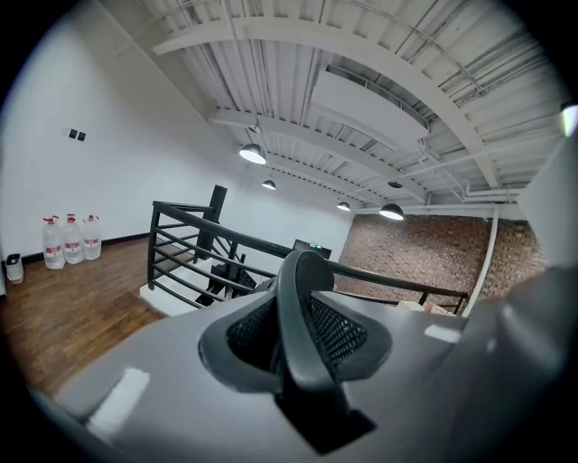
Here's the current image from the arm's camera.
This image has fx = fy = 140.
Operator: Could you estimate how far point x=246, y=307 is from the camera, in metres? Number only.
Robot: 0.076
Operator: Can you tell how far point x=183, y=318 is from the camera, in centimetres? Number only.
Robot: 5.5
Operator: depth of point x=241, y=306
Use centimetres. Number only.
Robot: 7.7
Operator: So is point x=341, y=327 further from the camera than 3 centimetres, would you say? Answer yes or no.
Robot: Yes.
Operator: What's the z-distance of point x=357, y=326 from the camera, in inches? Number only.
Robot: 2.4
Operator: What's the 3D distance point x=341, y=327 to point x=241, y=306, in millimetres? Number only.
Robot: 63
